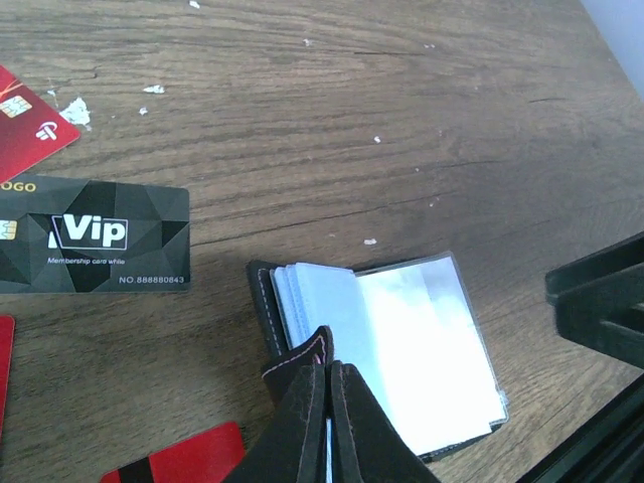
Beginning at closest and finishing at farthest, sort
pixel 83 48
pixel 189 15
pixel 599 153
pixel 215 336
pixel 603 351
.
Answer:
pixel 603 351 → pixel 215 336 → pixel 83 48 → pixel 189 15 → pixel 599 153

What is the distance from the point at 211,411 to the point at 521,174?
0.968 ft

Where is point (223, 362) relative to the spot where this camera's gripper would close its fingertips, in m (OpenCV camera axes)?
(-0.047, 0.019, 0.084)

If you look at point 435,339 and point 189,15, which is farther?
point 189,15

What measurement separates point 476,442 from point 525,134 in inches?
10.44

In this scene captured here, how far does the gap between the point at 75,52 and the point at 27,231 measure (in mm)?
101

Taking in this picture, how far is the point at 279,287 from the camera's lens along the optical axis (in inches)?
6.06

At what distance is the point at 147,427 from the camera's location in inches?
6.23

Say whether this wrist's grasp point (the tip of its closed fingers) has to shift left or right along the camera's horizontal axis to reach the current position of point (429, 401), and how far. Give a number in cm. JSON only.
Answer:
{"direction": "right", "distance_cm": 4.9}

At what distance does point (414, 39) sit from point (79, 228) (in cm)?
29.5

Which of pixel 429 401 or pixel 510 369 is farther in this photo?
pixel 510 369

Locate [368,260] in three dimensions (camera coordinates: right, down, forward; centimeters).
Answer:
(2.5, 0.9, 23.3)

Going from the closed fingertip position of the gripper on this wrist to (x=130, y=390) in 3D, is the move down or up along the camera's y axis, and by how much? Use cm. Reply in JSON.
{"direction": "down", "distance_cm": 2.5}

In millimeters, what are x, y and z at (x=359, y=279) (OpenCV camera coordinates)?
(16, 16, 188)

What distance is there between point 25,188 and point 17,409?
9.1cm

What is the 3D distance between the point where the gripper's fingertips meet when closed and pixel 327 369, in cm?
0.5

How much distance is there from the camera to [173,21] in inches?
9.25

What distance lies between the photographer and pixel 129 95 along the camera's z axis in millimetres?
206

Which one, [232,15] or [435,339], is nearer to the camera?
[435,339]

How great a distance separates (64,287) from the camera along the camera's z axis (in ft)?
0.535

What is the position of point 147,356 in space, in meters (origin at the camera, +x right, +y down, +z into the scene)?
(-0.076, 0.048, 0.167)

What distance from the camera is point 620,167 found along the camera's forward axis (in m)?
0.403

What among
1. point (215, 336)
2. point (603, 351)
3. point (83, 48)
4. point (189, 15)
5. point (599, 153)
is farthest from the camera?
point (599, 153)

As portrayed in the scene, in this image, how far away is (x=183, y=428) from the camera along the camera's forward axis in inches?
6.44

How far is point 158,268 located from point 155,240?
1.3 cm

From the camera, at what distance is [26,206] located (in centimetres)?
16.7

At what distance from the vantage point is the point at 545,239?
0.309 m
